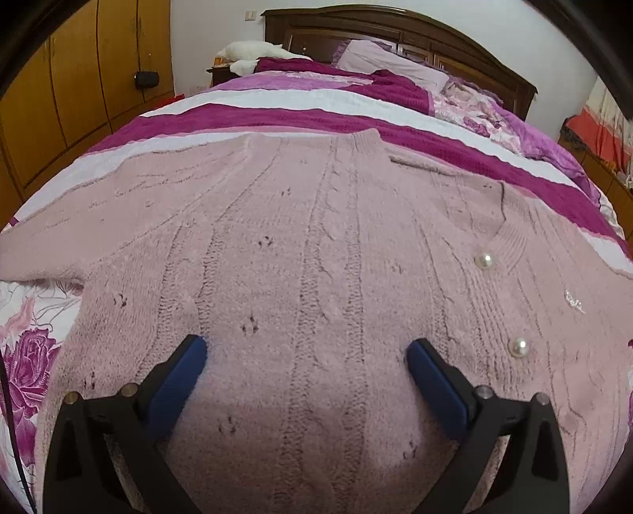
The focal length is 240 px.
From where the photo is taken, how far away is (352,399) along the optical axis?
3.17 inches

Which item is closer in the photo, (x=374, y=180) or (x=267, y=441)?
(x=267, y=441)

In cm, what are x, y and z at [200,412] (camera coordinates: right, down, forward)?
(-4.0, 5.4, 7.4)

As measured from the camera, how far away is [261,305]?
0.106 m

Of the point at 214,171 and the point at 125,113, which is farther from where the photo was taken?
the point at 125,113

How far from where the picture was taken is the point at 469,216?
170mm

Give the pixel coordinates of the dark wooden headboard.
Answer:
(400, 31)

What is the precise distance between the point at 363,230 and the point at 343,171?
76 millimetres

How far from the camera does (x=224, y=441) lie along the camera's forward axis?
6.8cm

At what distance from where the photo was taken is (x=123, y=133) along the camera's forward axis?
33.9cm

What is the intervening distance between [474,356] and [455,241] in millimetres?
87

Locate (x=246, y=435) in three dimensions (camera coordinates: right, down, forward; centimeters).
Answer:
(-2.1, 5.9, 7.0)

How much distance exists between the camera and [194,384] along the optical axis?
81 mm

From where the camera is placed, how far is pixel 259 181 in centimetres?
17.4

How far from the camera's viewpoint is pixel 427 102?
487mm

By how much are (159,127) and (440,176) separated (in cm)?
43.8

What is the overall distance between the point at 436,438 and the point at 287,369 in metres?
0.067

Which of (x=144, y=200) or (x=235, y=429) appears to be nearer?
(x=235, y=429)

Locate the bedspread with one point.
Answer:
[309,118]
